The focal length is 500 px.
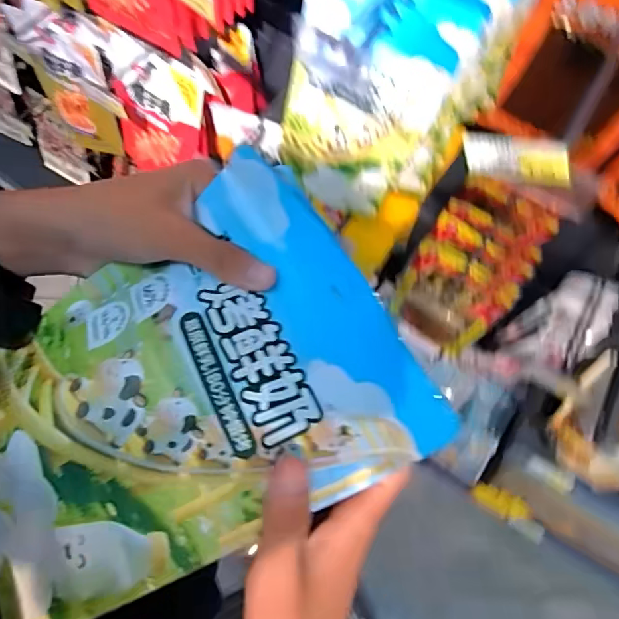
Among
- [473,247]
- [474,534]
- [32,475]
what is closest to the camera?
[32,475]

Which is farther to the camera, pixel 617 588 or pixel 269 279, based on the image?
pixel 617 588

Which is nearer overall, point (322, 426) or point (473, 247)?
point (322, 426)

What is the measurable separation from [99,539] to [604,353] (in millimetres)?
828

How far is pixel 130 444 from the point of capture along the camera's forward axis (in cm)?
24.0

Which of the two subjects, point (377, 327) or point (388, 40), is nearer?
point (377, 327)

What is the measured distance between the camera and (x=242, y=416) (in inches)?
9.42

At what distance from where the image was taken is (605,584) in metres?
1.24

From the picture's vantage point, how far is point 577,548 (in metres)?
1.26

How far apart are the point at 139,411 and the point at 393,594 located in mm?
1356

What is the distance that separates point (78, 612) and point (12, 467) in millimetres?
75

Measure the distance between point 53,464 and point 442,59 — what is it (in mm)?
471

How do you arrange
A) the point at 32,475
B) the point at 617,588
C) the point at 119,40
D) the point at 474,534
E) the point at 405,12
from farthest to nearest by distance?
the point at 474,534 > the point at 617,588 > the point at 119,40 > the point at 405,12 > the point at 32,475

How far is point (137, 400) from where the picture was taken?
243 millimetres

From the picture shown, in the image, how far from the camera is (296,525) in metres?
0.22

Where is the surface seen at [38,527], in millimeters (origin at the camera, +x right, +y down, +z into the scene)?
(-130, 103, 237)

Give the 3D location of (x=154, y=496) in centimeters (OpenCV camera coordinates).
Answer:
(-7.4, 8.9, 23.8)

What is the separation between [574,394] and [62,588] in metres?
0.83

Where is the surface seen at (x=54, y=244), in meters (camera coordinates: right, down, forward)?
(-0.140, -0.035, 0.266)

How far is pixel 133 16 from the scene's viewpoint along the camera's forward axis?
27.64 inches

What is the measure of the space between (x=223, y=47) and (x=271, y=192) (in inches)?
28.75

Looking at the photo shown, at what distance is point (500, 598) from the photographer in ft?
4.31

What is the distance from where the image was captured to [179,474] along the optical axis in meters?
0.24
